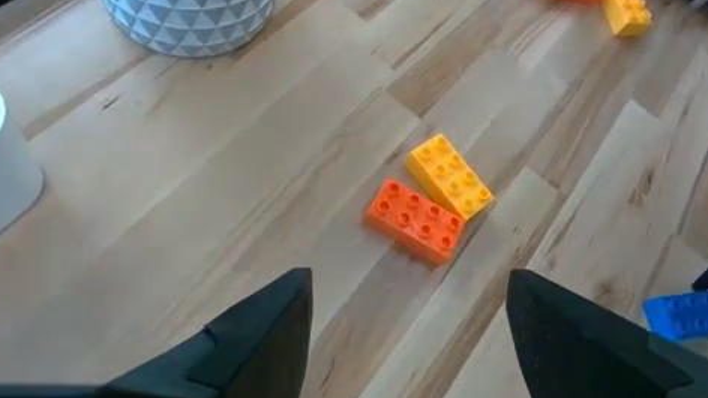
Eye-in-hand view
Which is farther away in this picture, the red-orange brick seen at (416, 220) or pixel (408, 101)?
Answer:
Pixel (408, 101) is further.
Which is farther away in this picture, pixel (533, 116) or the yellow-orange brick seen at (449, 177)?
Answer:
Pixel (533, 116) is further.
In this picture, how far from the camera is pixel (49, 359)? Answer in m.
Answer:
It's roughly 0.271m from the lens.
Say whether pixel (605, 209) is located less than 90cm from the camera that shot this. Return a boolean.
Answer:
true
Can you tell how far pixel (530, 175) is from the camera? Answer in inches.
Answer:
About 15.3in from the camera.
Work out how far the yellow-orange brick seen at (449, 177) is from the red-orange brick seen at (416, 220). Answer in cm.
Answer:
Roughly 4.4cm in a straight line.
